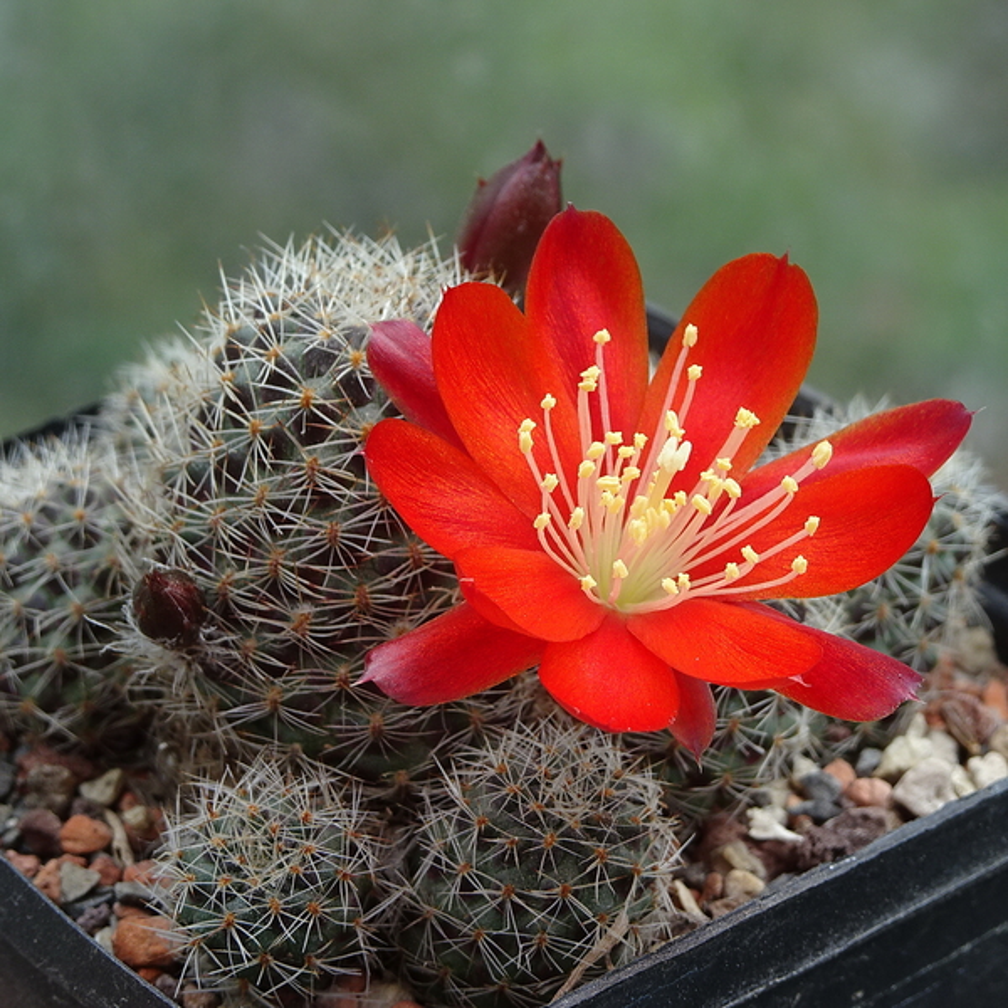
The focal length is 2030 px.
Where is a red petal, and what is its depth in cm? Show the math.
Position in the image: (840, 533)
Opposite edges: (694, 580), (929, 488)
Size in pixels = sqrt((929 - 694)**2 + (580 - 488)**2) = 252 px
Actual size ~ 1.7 cm
Distance = focal length * actual size / size in pixels = 2030 * 1.7 / 252 = 13.7 cm
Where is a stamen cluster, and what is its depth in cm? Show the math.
Position in the image: (649, 508)
Opposite edges: (518, 441), (807, 568)
Size in pixels = sqrt((807 - 518)**2 + (568 - 441)**2) = 316 px
Actual size ~ 2.2 cm
Distance = focal length * actual size / size in pixels = 2030 * 2.2 / 316 = 14.1 cm
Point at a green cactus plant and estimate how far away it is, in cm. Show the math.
Position in the image: (286, 508)
Opposite edges: (281, 251), (291, 745)
Size in pixels = sqrt((291 - 281)**2 + (745 - 251)**2) = 494 px
Actual size ~ 3.6 cm
Distance = focal length * actual size / size in pixels = 2030 * 3.6 / 494 = 14.8 cm
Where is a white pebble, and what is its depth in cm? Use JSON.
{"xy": [926, 787], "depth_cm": 16.3}
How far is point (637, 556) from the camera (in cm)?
13.9
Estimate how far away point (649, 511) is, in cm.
13.9
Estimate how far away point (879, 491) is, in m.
0.13
